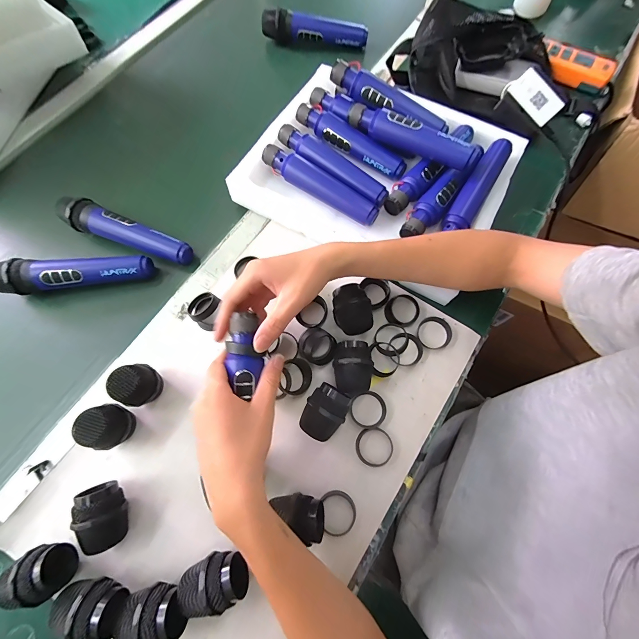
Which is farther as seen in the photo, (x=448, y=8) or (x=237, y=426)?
(x=448, y=8)

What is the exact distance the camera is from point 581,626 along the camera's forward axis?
0.230 meters

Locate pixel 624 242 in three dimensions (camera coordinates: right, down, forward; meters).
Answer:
(0.671, -0.169, 0.685)

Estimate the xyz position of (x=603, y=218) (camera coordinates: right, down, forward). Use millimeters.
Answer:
(583, -208, 637)

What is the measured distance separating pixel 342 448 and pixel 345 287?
19.6 cm

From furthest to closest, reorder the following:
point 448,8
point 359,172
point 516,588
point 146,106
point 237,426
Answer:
1. point 146,106
2. point 448,8
3. point 359,172
4. point 516,588
5. point 237,426

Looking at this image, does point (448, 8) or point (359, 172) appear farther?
point (448, 8)

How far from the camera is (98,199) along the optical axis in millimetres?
531

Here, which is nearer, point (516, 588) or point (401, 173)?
point (516, 588)

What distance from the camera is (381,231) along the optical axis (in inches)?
17.37

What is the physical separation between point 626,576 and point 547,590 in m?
0.111

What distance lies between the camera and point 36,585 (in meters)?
0.290

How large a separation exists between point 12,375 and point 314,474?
16.81 inches

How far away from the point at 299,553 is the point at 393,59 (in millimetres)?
715

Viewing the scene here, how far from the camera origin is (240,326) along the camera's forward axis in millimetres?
309

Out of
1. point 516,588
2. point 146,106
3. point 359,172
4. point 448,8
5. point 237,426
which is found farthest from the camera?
point 146,106

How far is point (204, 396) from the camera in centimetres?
27.5

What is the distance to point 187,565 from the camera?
1.070ft

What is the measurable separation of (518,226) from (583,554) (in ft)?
1.323

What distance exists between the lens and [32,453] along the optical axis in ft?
1.239

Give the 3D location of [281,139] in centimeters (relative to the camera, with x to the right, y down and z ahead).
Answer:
(-5.9, -27.6, 47.8)

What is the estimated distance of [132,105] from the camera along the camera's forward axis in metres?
0.570

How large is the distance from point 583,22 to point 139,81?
933 mm
